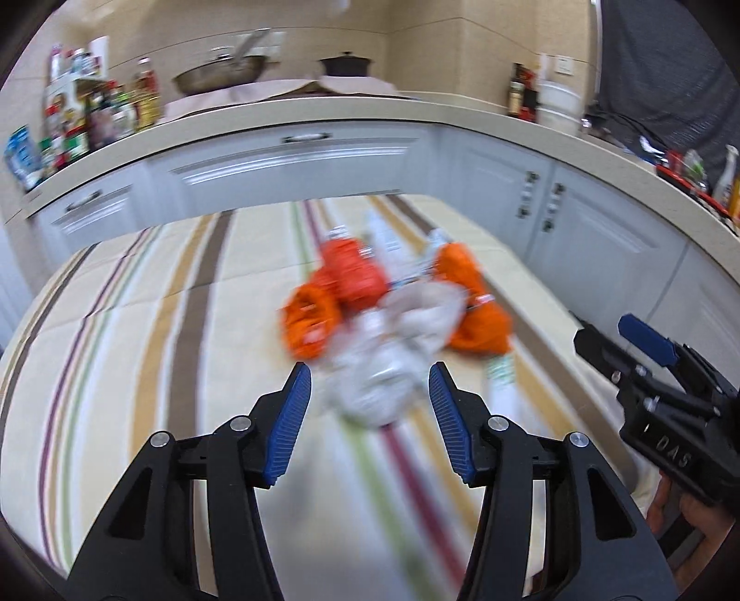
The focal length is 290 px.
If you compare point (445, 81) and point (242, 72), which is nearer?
point (242, 72)

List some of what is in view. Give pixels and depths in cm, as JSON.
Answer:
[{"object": "beige countertop", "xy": [370, 113], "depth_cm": 61.9}, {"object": "striped tablecloth", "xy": [138, 324], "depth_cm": 21.5}]

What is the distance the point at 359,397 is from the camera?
15.1 centimetres

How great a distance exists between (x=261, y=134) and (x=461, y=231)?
50.6 centimetres

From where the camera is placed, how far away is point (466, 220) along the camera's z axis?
16.42 inches

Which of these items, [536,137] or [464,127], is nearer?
[536,137]

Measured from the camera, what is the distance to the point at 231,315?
235 millimetres

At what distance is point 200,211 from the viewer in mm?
589

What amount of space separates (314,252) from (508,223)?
54.8 centimetres

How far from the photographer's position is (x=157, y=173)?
0.474m

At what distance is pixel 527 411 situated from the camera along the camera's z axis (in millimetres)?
171

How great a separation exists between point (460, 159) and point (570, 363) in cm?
70.2

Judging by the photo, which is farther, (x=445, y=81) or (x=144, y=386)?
(x=445, y=81)

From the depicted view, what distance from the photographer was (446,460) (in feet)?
0.484

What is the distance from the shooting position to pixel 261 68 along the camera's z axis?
615 millimetres

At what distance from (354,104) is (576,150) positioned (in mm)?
518

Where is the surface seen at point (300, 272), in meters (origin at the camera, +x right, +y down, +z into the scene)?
(-0.074, -0.027, 0.289)

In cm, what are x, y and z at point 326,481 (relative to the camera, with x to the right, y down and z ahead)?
(-2.5, 10.3, 13.6)
